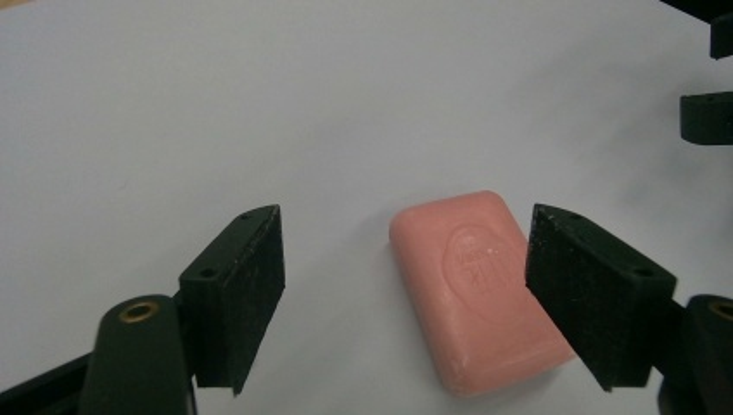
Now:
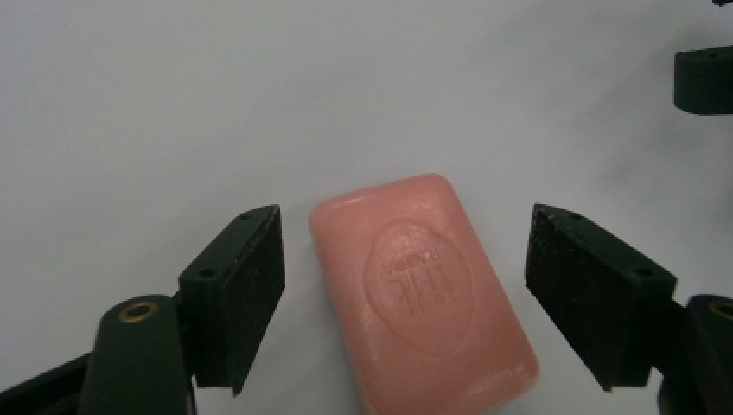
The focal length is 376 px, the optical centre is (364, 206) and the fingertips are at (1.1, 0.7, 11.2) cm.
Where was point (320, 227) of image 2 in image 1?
[402, 229]
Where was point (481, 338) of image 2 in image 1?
[536, 313]
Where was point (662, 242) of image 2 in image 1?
[674, 253]
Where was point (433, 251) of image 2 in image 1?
[494, 248]
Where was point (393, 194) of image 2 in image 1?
[459, 204]
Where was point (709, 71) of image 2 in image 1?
[709, 111]
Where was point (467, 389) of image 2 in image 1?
[528, 351]
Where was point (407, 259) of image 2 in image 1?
[474, 253]
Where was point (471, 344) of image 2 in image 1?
[529, 318]
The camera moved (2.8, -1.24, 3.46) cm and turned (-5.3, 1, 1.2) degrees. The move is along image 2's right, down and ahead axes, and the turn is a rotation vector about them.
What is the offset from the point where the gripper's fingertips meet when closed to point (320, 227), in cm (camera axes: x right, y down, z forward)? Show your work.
Same point in image 1: (402, 229)
Lens distortion: small
Without the rotation = (402, 229) rotated by (5.3, -1, -1.2) degrees = (395, 193)
Parallax in x = 395 - 320 = 75 px
Pixels from centre = 395 - 364 = 31 px
Depth = (focal length * move right - pixels from centre * move ahead) / parallax = (376 * 2.8 - 31 * 3.46) / 75 = (1052.8 - 107.26) / 75 = 945.54 / 75 = 12.6 cm
Right of the camera = (x - centre x) * depth / focal length = (320 - 364) * 12.6 / 376 = -1.5 cm
Down from the camera = (y - centre y) * depth / focal length = (227 - 206) * 12.6 / 376 = 0.7 cm
Offset = (right, down, depth) - fingertips = (-1.5, 0.7, 12.6) - (1.1, 0.7, 11.2) = (-2.6, 0.0, 1.4) cm
Between the fingers? maybe
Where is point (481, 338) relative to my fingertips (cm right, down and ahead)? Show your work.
Same point in image 1: (536, 313)
Lens distortion: small
Without the rotation = (536, 313) rotated by (5.3, -1, -1.2) degrees = (526, 272)
Parallax in y = 272 - 338 = -66 px
Pixels from centre = 272 - 206 = 66 px
Depth = (focal length * move down - pixels from centre * move ahead) / parallax = (376 * (-1.24) - 66 * 3.46) / (-66) = (-466.24 - 228.36) / (-66) = -694.6 / (-66) = 10.5 cm
Right of the camera = (x - centre x) * depth / focal length = (481 - 364) * 10.5 / 376 = 3.3 cm
Down from the camera = (y - centre y) * depth / focal length = (338 - 206) * 10.5 / 376 = 3.7 cm
Offset = (right, down, depth) - fingertips = (3.3, 3.7, 10.5) - (1.1, 0.7, 11.2) = (2.2, 3.0, -0.7) cm
Between the fingers? no
